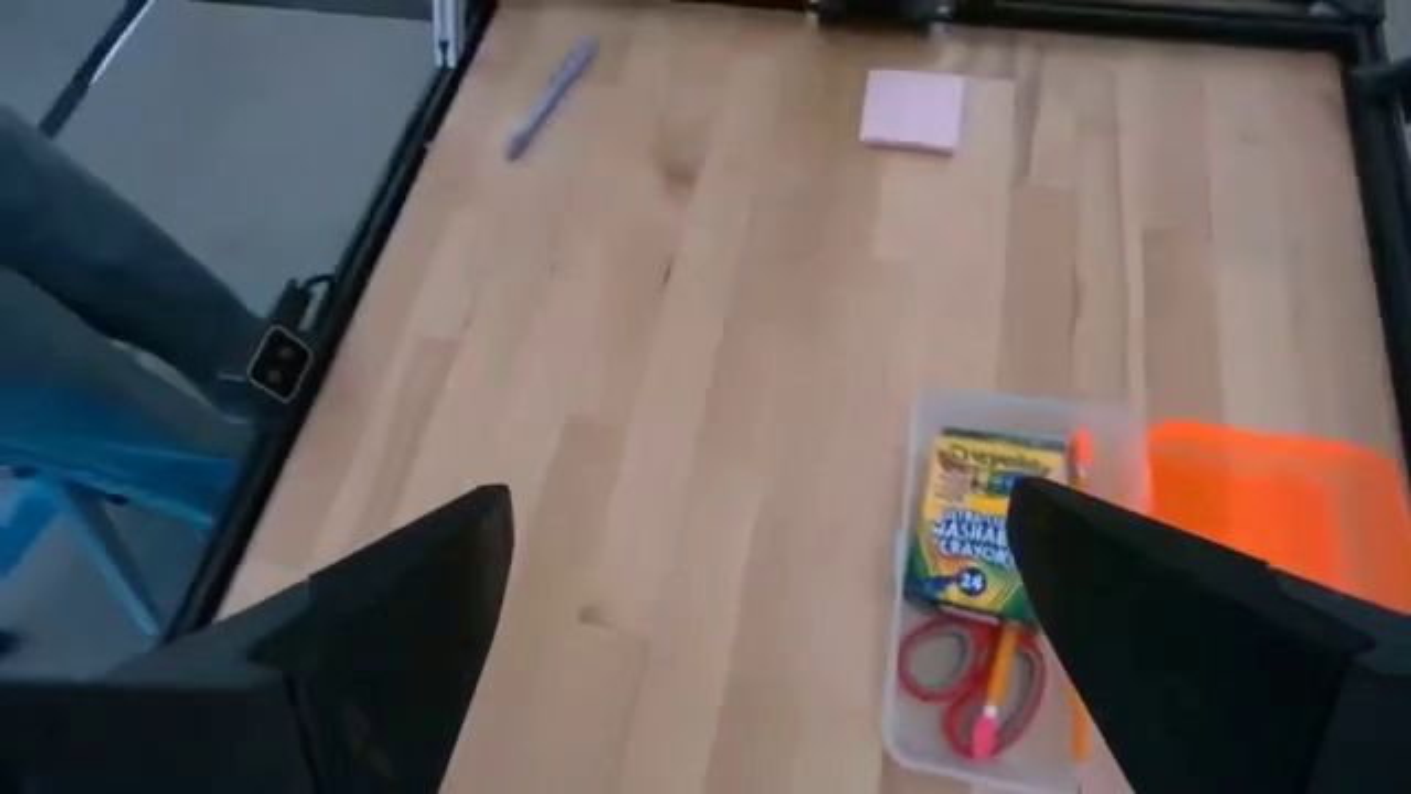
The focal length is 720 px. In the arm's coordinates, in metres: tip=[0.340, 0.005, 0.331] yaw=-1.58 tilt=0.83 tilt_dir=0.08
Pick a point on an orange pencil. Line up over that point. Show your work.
Orange pencil: at (997, 678)
Where the gripper would land: (769, 692)
Error right in the picture: about 0.125 m
Error up in the picture: about 0.006 m
Picture right, in the arm's axes = (cos(yaw), sin(yaw)) = (cos(-1.58), sin(-1.58)) = (-0.009, -1.000)
Picture up, in the arm's axes = (-sin(yaw), cos(yaw)) = (1.000, -0.009)
Move = error right * picture right + error up * picture up = 0.125 * (-0.009, -1.000) + 0.006 * (1.000, -0.009) = (0.005, -0.125) m
New position = tip + move = (0.340, 0.005) + (0.005, -0.125) = (0.345, -0.120) m
Distance to move = sqrt(0.005^2 + (-0.125)^2) = 0.125 m
Lined up before the move (within 0.02 m)? 0.125 >= 0.02, so no
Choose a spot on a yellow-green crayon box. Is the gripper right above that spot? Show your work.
Yellow-green crayon box: at (968, 519)
Where the gripper would land: (769, 692)
Error right in the picture: about 0.115 m
Error up in the picture: about 0.087 m
Picture right, in the arm's axes = (cos(yaw), sin(yaw)) = (cos(-1.58), sin(-1.58)) = (-0.009, -1.000)
Picture up, in the arm's axes = (-sin(yaw), cos(yaw)) = (1.000, -0.009)
Move = error right * picture right + error up * picture up = 0.115 * (-0.009, -1.000) + 0.087 * (1.000, -0.009) = (0.086, -0.116) m
New position = tip + move = (0.340, 0.005) + (0.086, -0.116) = (0.426, -0.111) m
Distance to move = sqrt(0.086^2 + (-0.116)^2) = 0.144 m
Lined up (within 0.02 m)? 0.144 >= 0.02, so no
